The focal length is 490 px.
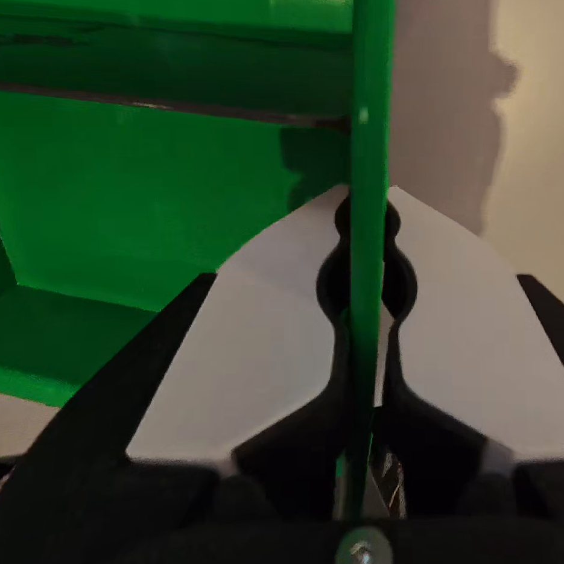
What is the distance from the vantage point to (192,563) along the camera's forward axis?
0.057 metres

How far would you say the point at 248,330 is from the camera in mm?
87

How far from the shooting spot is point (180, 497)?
67mm

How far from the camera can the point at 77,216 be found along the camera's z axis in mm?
217

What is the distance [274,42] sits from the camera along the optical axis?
0.477 feet

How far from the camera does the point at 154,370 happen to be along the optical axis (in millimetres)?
83

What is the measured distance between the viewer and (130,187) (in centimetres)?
20.0

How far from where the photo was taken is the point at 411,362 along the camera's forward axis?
77 millimetres
